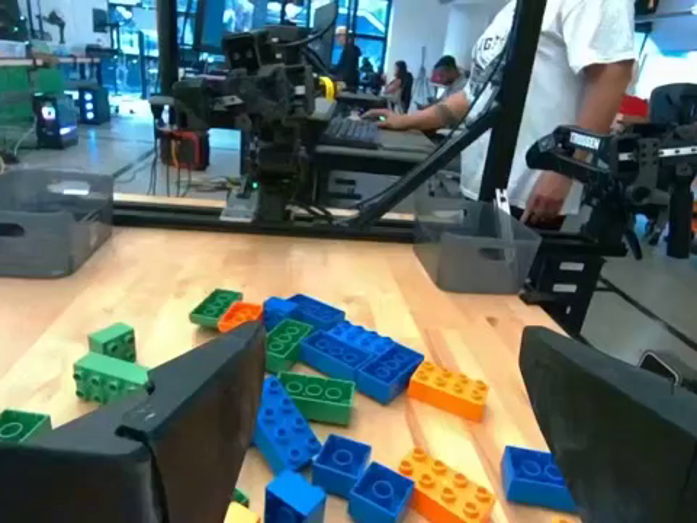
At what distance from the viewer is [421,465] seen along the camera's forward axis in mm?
320

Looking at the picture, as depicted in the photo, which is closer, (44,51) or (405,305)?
(405,305)

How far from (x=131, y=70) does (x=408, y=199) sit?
15.197 ft

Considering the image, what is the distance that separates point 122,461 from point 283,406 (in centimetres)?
29.5

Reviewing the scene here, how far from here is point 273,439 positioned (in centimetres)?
31.7

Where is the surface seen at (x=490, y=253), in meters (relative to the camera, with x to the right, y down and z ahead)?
(0.191, -0.011, 0.629)

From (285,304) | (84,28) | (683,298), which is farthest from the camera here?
(84,28)

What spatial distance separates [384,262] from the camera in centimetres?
72.0

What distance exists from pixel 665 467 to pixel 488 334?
0.491m

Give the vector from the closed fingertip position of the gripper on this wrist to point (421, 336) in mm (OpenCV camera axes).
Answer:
(69, 63, 413)

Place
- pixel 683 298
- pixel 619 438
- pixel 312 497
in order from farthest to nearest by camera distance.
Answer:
pixel 683 298 > pixel 312 497 > pixel 619 438

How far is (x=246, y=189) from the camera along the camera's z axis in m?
0.876

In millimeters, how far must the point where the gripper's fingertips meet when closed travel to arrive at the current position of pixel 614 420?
46

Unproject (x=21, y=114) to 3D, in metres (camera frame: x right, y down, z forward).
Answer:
(-2.765, -1.245, 4.000)

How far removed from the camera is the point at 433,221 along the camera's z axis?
2.527ft

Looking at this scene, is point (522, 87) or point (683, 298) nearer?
point (522, 87)

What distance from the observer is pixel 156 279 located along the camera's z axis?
1.938 ft

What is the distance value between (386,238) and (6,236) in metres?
0.529

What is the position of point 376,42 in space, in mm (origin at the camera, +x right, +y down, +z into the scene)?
(287, -2206, 4745)

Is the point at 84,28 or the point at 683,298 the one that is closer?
the point at 683,298

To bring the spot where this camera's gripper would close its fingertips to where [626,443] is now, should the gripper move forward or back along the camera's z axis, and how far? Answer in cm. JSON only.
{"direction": "back", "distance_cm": 3.4}

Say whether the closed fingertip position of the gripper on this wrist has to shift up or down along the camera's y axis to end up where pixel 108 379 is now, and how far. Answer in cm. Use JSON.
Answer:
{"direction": "down", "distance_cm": 7.1}

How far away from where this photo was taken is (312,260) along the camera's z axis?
0.698 meters

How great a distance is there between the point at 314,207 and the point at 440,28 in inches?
191.28

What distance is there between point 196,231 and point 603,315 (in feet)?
8.099

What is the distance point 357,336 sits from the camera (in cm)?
46.5

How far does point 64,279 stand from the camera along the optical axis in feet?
1.857
